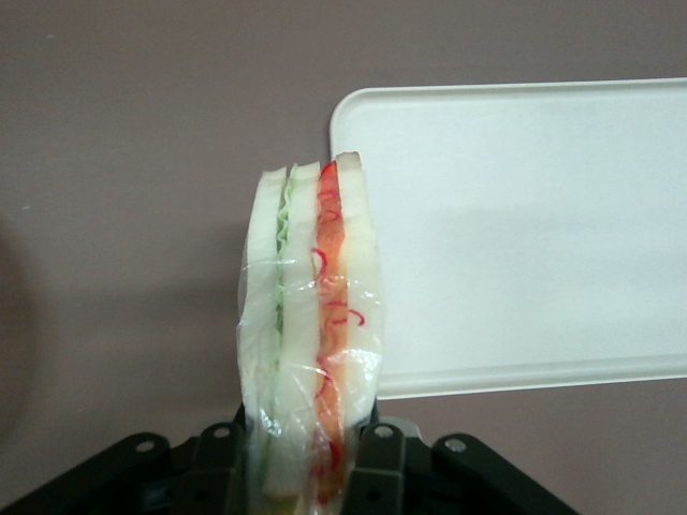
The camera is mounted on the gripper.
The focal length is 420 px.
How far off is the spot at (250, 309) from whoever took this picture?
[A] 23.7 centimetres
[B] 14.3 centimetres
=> [B]
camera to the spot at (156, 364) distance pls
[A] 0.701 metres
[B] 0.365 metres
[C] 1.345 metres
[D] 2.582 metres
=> [B]
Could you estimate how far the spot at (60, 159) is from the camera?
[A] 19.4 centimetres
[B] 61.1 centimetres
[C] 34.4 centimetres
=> [C]
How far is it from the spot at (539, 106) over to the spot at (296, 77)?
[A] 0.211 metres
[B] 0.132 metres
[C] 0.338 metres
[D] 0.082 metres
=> [A]
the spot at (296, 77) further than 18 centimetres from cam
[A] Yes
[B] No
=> [A]
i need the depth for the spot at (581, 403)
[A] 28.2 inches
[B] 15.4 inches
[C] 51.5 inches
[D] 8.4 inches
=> [B]
